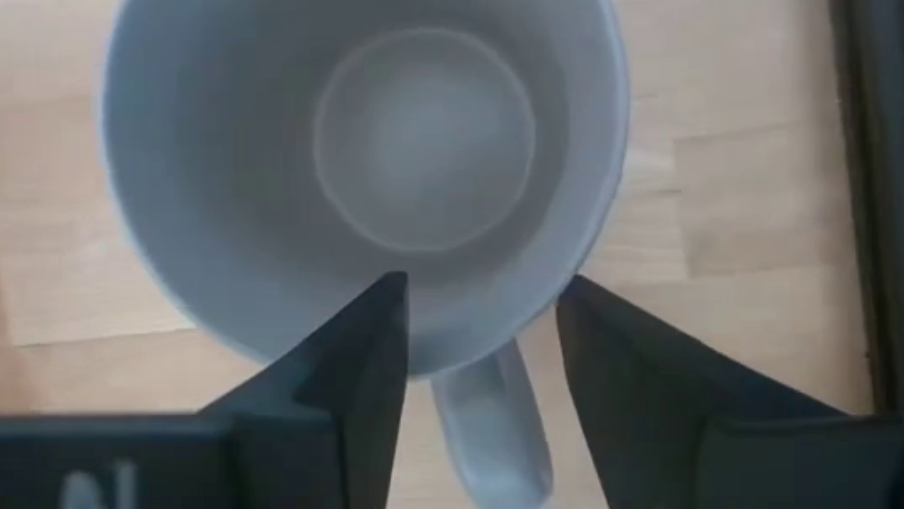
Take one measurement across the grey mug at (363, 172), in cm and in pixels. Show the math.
True span ≈ 8.9 cm
Edges: (102, 114), (600, 225)
Apparent span = sqrt((600 - 102)^2 + (225 - 114)^2) = 510 px
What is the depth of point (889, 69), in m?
0.155
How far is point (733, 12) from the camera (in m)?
0.170
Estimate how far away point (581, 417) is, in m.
0.094
